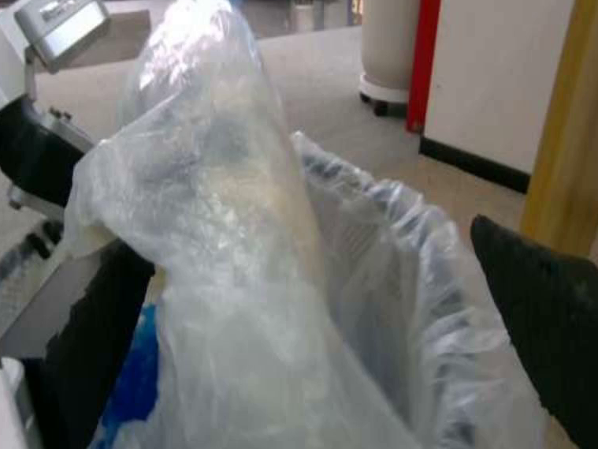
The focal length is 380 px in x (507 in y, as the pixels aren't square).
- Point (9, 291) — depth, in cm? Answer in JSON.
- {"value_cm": 21.8}
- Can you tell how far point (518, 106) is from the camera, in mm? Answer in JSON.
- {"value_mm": 1105}
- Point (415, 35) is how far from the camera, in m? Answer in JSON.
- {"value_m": 1.593}
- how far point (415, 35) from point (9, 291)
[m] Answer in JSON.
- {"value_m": 1.638}
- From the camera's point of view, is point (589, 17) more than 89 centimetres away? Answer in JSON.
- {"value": false}
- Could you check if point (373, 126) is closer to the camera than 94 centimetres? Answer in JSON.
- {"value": false}
